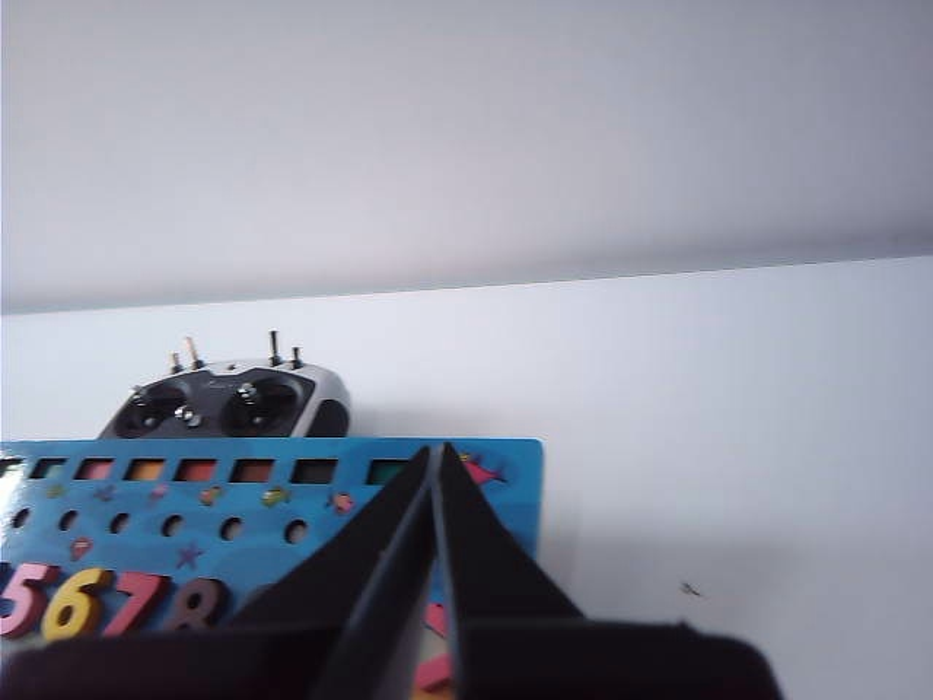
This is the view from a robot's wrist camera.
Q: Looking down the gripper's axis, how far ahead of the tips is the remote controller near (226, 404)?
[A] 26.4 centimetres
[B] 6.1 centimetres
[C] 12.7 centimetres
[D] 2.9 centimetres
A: [A]
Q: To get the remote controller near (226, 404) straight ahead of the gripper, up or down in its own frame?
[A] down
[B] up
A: [A]
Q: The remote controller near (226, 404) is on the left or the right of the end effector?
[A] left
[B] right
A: [A]
